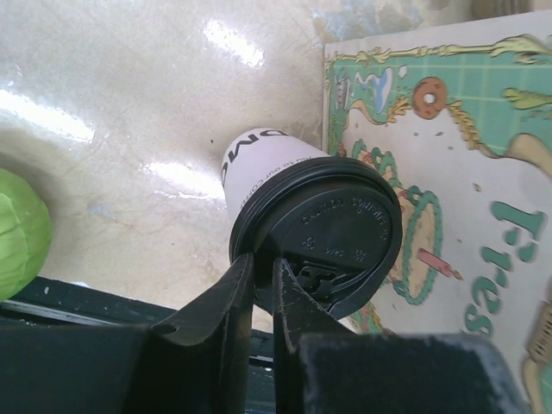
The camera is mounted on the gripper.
1. Give a pixel on the takeout coffee, and its distance along the optical axis in inches. Return JSON.
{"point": [259, 159], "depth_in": 7.1}
2. Estimate the distance from the camera to the black lid. Use inches. Return JSON.
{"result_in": 6.0}
3. I'm wondering how far the spot at column 118, row 289 is from the spot at column 216, row 44. Use inches. Return JSON.
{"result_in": 8.2}
